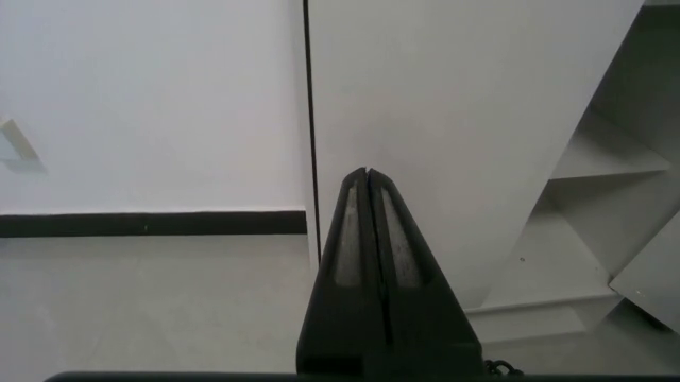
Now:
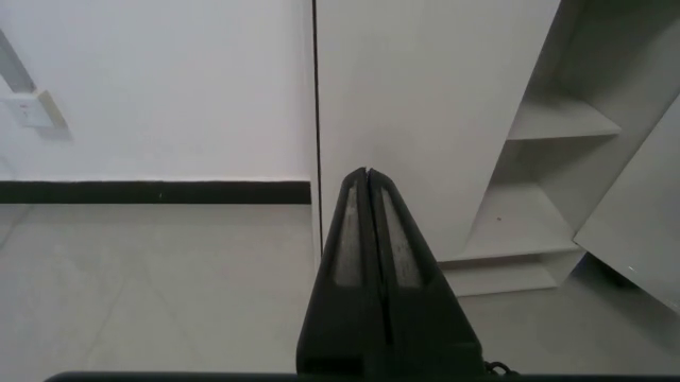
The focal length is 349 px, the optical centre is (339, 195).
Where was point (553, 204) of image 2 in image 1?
[583, 240]
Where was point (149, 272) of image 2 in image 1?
[132, 318]
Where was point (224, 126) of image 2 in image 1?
[212, 155]
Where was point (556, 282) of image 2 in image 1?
[586, 327]
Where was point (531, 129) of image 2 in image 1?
[567, 167]
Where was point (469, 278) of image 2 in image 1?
[488, 324]
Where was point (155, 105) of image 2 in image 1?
[134, 134]
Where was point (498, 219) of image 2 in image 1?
[523, 259]
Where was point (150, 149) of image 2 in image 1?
[131, 179]
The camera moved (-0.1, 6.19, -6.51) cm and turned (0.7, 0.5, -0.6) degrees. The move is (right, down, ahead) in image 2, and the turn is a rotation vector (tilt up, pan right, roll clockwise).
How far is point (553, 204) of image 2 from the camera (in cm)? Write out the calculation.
Match in image 1: (583, 240)
Lens distortion: small
With the camera's turn undone = (583, 240) rotated by (-0.7, -0.5, 0.6) degrees = (578, 247)
Parallax in y = 247 - 204 = 43 px
Pixels from centre = 247 - 195 = 52 px
Depth = (focal length * move down - pixels from centre * move ahead) / parallax = (349 * 6.19 - 52 * (-6.51)) / 43 = (2160.31 - (-338.52)) / 43 = 2498.83 / 43 = 58.1 cm
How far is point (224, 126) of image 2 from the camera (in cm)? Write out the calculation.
Match in image 1: (212, 155)
Lens distortion: small
With the camera's turn undone = (212, 155) rotated by (-0.7, -0.5, 0.6) degrees = (209, 158)
Parallax in y = 158 - 126 = 32 px
Pixels from centre = 158 - 195 = -37 px
Depth = (focal length * move down - pixels from centre * move ahead) / parallax = (349 * 6.19 - (-37) * (-6.51)) / 32 = (2160.31 - 240.87) / 32 = 1919.44 / 32 = 60.0 cm
